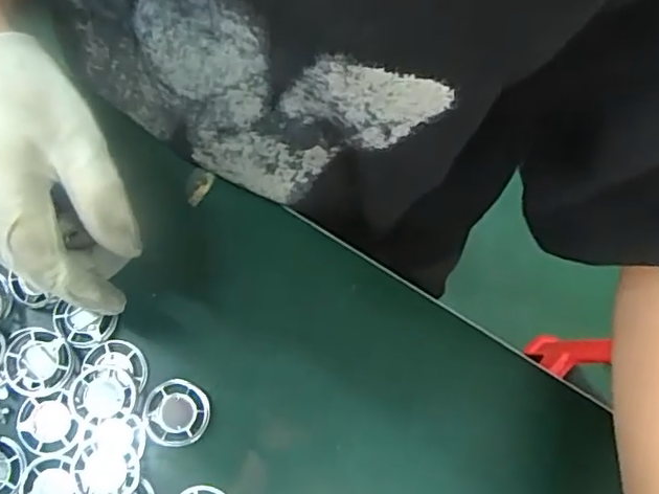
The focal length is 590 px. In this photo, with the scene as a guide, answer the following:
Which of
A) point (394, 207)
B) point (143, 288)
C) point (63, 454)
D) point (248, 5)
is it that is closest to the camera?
point (248, 5)

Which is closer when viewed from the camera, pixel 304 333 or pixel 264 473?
pixel 264 473

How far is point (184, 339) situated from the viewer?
353 millimetres

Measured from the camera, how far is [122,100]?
1.227 feet

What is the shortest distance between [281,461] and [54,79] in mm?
242

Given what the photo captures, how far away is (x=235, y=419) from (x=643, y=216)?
23.8cm

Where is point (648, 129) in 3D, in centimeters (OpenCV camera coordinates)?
(12.2, -4.5, 26.4)

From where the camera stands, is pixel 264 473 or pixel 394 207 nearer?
pixel 264 473

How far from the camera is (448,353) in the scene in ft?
1.234

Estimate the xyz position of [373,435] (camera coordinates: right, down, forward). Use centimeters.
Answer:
(2.4, 11.6, 36.2)

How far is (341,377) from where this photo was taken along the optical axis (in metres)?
0.367

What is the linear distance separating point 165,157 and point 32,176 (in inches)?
5.94

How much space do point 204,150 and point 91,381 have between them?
0.156 metres

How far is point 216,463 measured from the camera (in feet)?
1.083

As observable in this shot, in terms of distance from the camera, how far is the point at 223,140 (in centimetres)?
34.8

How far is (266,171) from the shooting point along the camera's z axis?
36.7 cm

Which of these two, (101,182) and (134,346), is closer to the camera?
(101,182)

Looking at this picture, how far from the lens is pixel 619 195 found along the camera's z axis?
0.333 m

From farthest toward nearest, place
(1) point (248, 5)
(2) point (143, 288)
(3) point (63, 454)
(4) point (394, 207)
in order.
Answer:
1. (4) point (394, 207)
2. (2) point (143, 288)
3. (3) point (63, 454)
4. (1) point (248, 5)

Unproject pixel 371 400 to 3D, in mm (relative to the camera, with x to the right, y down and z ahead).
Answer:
(23, 95, 366)

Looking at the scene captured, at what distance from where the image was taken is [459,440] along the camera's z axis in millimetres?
371

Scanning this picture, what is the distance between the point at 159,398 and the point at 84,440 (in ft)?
0.161

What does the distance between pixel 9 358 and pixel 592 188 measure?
1.057 feet
